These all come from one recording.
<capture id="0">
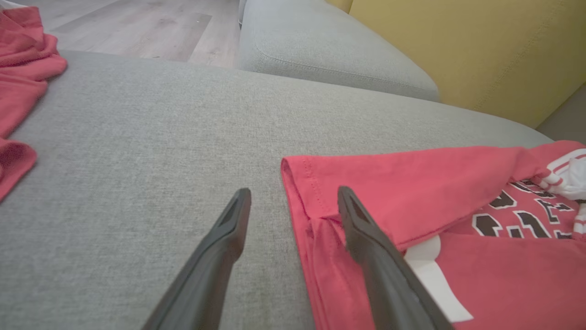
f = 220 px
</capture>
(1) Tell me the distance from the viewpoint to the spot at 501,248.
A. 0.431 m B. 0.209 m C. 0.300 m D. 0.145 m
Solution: D.
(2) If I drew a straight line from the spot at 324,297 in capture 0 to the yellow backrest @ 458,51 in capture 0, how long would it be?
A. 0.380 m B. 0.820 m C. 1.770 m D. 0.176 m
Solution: B.
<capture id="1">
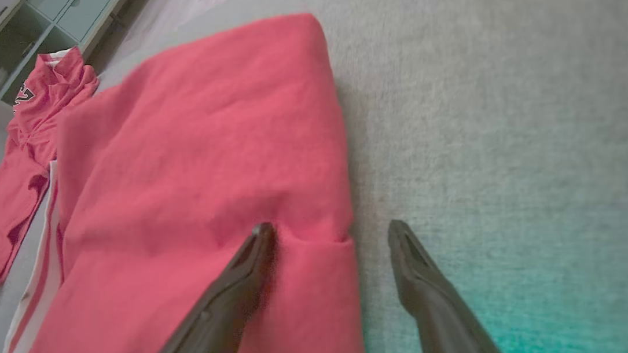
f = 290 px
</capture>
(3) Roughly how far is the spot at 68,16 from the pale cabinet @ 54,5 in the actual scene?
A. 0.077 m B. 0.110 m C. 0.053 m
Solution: A.
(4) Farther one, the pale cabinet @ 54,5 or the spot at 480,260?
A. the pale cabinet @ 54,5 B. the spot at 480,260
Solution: A.
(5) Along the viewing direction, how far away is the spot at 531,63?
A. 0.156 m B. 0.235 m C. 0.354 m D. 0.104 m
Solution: D.
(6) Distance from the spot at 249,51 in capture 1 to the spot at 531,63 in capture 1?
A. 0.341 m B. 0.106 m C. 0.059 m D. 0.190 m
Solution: B.
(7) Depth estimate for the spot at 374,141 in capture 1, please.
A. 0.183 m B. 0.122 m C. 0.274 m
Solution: B.
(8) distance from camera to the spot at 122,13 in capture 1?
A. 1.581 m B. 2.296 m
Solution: B.
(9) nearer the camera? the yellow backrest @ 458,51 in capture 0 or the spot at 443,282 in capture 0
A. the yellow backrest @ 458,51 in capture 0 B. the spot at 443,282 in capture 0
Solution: B.
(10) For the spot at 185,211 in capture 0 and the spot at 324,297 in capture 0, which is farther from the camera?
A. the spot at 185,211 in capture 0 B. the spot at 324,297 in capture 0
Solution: A.
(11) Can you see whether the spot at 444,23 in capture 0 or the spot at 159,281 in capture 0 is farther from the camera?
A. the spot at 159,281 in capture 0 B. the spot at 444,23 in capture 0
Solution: B.
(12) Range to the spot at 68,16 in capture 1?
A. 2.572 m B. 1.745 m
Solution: B.
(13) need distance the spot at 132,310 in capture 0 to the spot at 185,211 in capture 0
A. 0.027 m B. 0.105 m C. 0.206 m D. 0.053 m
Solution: D.
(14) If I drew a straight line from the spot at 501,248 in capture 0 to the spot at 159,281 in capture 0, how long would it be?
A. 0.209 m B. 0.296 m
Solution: A.
